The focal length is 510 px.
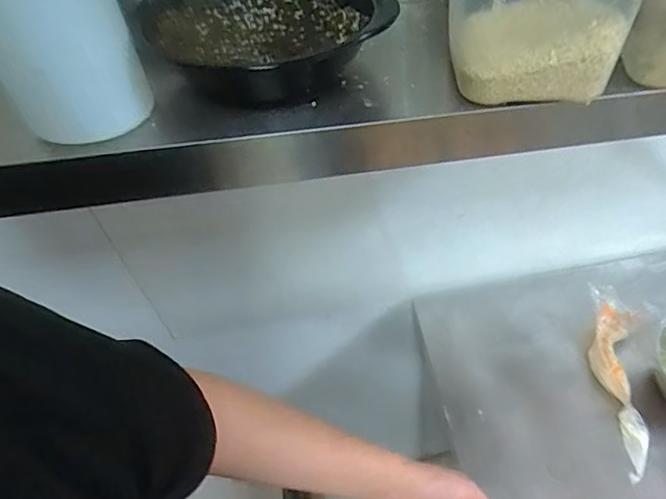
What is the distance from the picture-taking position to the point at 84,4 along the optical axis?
0.960 feet

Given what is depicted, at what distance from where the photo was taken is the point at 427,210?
0.686 metres

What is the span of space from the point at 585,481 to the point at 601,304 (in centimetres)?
25.9

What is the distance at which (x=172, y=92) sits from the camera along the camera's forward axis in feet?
1.101

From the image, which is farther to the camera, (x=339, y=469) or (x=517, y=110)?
(x=339, y=469)

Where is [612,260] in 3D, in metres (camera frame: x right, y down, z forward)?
(0.467, 0.017, 0.808)

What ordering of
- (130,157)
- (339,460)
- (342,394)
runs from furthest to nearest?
(342,394) → (339,460) → (130,157)

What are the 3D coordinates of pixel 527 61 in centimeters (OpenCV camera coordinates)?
(11.3, -10.9, 29.5)

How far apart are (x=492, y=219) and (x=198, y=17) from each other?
0.494m

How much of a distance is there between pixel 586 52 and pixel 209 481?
3.135 ft

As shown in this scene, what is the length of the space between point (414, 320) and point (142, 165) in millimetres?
611

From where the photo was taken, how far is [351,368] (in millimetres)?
920

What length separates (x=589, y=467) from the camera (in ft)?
2.003

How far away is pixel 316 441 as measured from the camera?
0.438m

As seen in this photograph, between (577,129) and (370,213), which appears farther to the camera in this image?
(370,213)

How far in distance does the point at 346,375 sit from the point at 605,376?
443 mm

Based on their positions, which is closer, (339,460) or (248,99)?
(248,99)

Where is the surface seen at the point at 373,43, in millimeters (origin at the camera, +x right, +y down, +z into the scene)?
(31, -149, 386)

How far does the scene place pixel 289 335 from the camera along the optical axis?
0.869 m

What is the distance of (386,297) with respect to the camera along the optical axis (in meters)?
0.828

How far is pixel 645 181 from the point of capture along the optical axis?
28.23 inches

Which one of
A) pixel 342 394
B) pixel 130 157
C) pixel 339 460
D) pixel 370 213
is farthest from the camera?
pixel 342 394

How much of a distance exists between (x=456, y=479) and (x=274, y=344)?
1.538ft
